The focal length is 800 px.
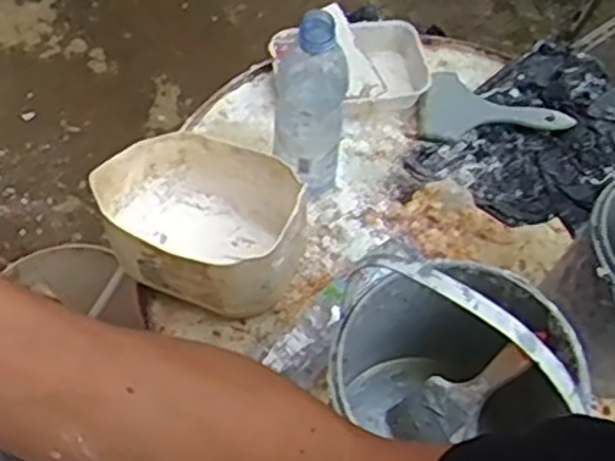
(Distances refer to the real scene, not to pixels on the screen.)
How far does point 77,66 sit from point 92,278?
96.9 cm

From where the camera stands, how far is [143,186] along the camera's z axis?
2.754 ft

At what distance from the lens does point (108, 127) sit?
2171mm

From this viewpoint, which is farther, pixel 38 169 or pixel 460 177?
pixel 38 169

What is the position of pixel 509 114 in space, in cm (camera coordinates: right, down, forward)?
(24.0, -13.8, 95.0)

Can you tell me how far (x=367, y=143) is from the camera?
0.92 metres

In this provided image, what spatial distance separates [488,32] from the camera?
97.90 inches

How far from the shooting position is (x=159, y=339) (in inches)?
13.75

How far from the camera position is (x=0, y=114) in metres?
2.15

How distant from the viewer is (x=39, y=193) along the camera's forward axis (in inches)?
79.48

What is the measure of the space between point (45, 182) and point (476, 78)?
53.58 inches

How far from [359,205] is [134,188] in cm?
24.0

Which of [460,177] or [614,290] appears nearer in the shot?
[614,290]

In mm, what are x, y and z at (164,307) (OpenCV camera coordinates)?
(-143, 77, 804)

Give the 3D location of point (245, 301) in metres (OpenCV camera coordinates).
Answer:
(-0.056, 0.065, 0.732)

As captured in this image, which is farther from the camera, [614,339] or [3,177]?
[3,177]

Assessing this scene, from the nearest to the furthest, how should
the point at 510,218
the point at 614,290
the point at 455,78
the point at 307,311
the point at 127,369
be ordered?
the point at 127,369, the point at 614,290, the point at 307,311, the point at 510,218, the point at 455,78

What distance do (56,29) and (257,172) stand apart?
5.730 feet

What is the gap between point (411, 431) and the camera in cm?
73.0

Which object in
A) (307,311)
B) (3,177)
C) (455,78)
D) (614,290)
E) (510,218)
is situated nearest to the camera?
(614,290)

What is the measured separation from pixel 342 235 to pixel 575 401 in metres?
0.39

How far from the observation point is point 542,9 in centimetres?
250.7

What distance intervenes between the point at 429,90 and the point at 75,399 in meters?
0.70
